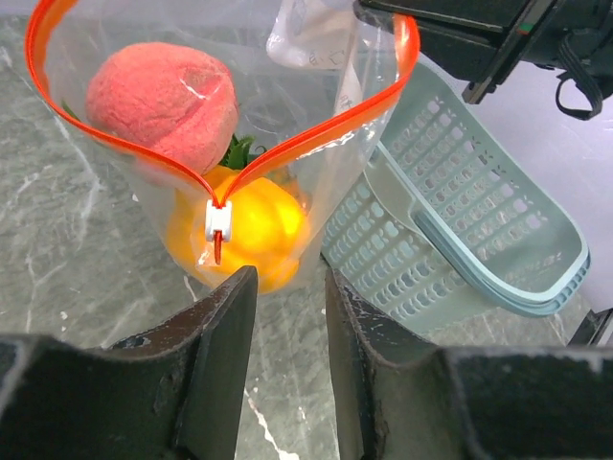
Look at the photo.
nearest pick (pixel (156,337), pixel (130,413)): pixel (130,413)
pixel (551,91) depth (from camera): 64 cm
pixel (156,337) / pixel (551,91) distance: 77 cm
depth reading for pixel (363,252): 37 cm
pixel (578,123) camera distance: 62 cm
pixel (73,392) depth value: 4 cm
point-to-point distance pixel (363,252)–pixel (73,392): 34 cm
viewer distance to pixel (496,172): 42 cm
